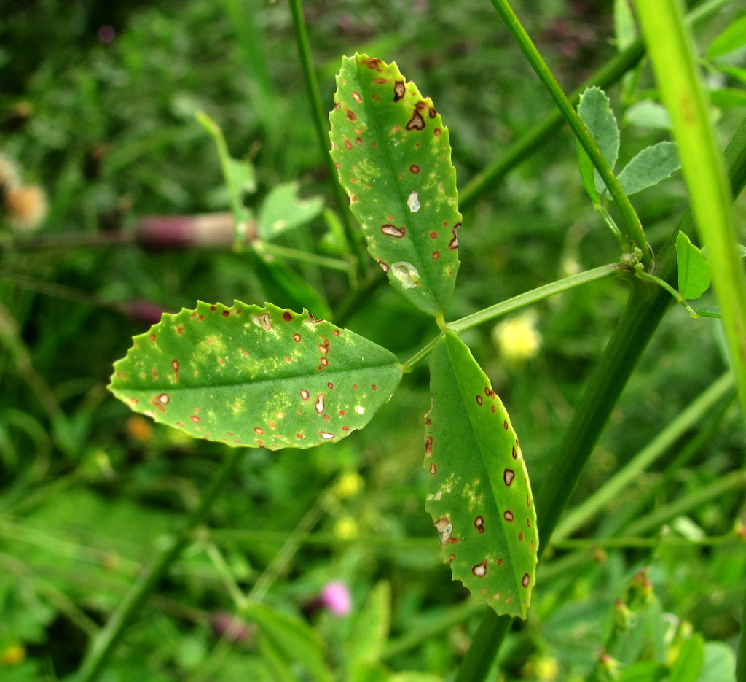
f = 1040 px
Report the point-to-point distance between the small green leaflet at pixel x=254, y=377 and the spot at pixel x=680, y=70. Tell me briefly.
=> 44 mm or so.
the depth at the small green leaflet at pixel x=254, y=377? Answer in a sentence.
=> The depth is 92 mm.
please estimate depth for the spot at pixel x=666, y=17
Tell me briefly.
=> Somewhere near 68 mm.
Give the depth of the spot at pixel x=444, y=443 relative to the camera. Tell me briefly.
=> 94 mm, roughly.
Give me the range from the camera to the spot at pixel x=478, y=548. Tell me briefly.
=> About 92 mm.
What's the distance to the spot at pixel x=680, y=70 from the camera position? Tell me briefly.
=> Approximately 68 mm.
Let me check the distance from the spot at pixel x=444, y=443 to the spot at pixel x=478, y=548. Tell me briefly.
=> ~10 mm
